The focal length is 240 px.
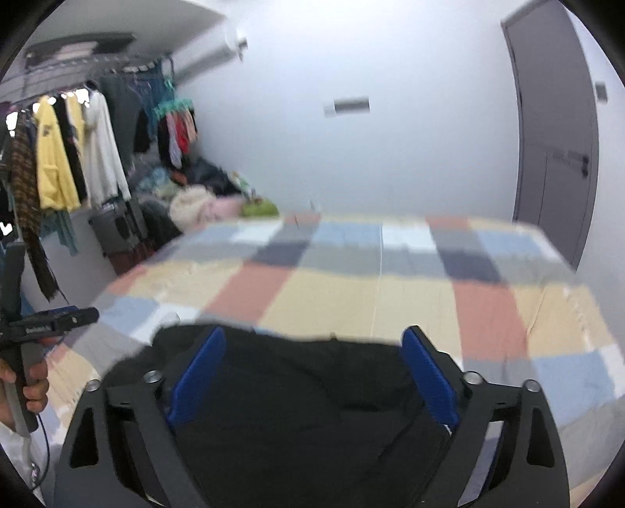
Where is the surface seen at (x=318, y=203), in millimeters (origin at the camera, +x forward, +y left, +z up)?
(2032, -71, 490)

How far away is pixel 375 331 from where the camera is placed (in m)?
0.467

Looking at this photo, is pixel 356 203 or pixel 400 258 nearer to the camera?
pixel 400 258

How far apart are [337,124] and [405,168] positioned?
62.6 centimetres

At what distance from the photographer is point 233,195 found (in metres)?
1.984

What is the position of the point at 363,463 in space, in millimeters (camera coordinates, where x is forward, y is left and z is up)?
(164, -51, -195)

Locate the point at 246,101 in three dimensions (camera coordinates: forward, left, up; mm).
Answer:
(1681, 551, 1366)

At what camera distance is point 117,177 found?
1.031 m

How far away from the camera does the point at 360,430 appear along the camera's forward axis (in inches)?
7.87

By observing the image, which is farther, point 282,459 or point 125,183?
point 125,183

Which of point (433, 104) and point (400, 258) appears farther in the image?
point (433, 104)

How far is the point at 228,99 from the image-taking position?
1695mm

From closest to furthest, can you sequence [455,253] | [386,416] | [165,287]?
[386,416]
[455,253]
[165,287]

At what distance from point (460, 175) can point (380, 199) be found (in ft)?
2.322

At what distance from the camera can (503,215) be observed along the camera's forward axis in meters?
1.525

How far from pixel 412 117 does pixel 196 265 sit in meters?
1.700

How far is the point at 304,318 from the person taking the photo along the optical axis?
535 mm

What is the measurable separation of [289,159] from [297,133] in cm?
23.6

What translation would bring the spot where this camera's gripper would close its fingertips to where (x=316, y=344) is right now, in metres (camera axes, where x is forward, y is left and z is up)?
(0.183, -0.007, -0.078)

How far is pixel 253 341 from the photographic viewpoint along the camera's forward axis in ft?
0.979

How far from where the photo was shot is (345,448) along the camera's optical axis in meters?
0.179

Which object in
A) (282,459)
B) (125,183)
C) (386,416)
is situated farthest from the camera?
(125,183)

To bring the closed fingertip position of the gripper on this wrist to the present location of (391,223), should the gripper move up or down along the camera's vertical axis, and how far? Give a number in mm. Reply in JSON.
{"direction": "up", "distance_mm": 185}

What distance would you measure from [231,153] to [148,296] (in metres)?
1.704

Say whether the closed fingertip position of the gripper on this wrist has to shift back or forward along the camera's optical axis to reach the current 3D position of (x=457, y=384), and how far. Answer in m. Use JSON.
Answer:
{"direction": "back", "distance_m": 0.066}

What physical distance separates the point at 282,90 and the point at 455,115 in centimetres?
136.4

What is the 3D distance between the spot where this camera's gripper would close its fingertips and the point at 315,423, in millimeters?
155
